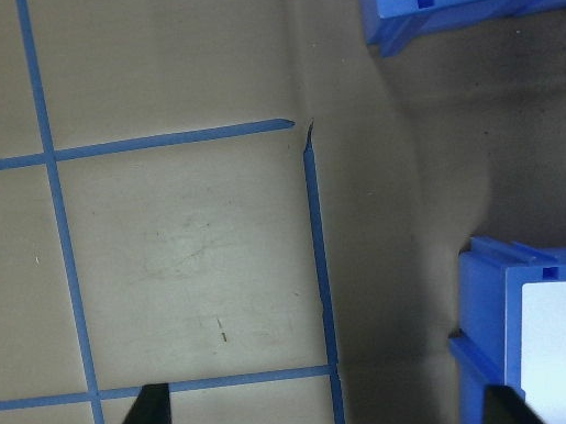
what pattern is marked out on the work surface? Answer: Blue lines form a grid of roughly square cells on it.
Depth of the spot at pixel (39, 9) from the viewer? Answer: 46.2 cm
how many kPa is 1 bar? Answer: 1 bar is 100 kPa.
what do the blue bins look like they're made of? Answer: molded plastic
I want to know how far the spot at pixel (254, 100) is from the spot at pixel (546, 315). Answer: 32.3 cm
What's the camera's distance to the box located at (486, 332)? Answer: 41.3 cm
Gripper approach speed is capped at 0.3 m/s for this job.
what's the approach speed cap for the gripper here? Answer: The approach speed is capped at 0.3 m/s.
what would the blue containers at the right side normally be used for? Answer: storing small parts or items
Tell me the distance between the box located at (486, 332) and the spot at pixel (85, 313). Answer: 36.7 cm
